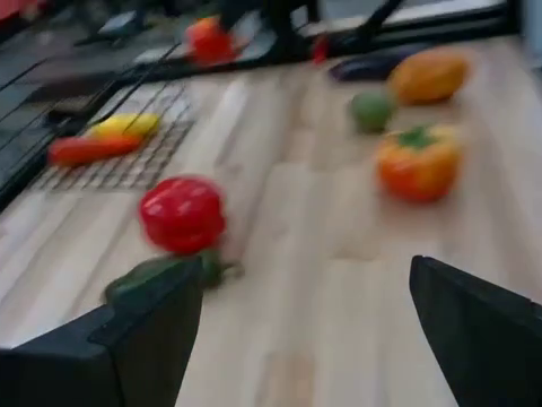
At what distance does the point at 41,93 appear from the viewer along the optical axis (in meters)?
3.62

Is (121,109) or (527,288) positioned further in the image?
(121,109)

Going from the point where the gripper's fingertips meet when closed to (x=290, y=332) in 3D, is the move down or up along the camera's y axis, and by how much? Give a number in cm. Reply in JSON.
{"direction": "down", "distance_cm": 8.6}

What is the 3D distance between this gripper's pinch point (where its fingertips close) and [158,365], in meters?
0.05

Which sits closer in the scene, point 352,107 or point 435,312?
point 435,312

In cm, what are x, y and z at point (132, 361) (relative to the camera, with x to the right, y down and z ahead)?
(-2.5, 2.8, 6.6)

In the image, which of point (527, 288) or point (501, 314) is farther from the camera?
point (527, 288)

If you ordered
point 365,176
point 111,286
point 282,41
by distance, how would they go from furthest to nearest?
point 282,41 → point 365,176 → point 111,286

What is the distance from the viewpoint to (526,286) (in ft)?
0.91

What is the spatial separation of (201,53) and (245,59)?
43.3 centimetres

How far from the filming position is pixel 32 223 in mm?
501

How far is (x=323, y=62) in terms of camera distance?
2.083ft

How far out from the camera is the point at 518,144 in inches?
15.18

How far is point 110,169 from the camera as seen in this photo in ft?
1.81

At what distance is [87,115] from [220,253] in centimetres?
48.3

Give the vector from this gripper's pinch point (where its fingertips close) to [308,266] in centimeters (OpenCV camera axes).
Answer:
(2.4, 3.8, 23.2)

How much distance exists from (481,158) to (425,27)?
323mm

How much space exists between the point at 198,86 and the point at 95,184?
0.904ft

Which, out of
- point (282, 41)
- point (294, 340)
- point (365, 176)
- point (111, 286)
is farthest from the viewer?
point (282, 41)

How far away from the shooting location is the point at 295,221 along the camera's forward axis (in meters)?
0.39

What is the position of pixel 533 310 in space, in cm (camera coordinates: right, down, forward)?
(5.1, 2.1, 6.9)

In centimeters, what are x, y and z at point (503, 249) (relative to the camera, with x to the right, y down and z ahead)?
(19.6, 3.9, 30.4)

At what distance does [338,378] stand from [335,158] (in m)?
0.26

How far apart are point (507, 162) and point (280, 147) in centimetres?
26.0

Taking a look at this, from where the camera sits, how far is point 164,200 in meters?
0.35

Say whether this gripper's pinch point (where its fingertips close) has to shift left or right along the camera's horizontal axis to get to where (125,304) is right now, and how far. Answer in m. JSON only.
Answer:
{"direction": "left", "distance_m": 0.041}

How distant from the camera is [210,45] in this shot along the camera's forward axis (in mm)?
268
